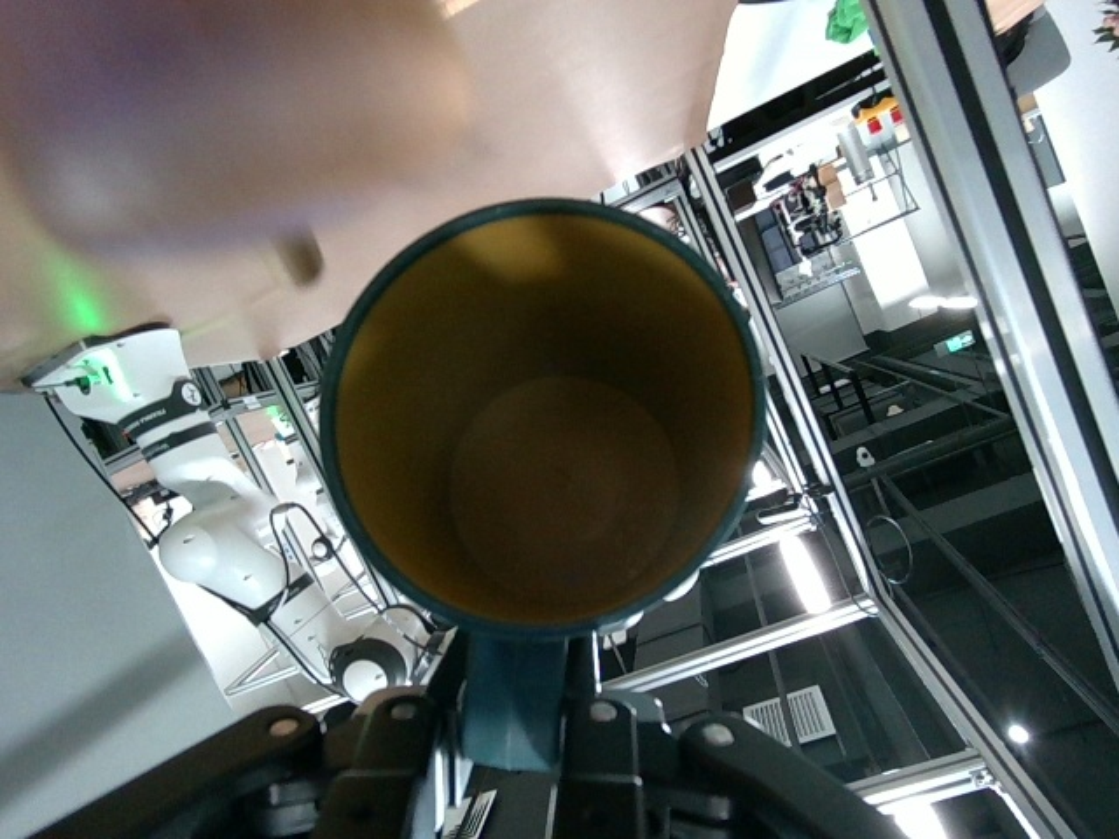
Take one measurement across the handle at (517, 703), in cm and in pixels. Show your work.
Physical span ≈ 1.8 cm
Opposite edges: (460, 699), (559, 707)
Span in pixels = √((559 - 460)² + (707 - 699)²) = 99 px
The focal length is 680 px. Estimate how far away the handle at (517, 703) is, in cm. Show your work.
Depth = focal length × physical span / span in pixels = 680 × 1.8 / 99 = 12.4 cm
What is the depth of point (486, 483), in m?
0.19
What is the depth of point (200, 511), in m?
1.06
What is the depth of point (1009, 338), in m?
0.40
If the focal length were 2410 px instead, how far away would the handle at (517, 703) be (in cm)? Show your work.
Depth = focal length × physical span / span in pixels = 2410 × 1.8 / 99 = 43.8 cm
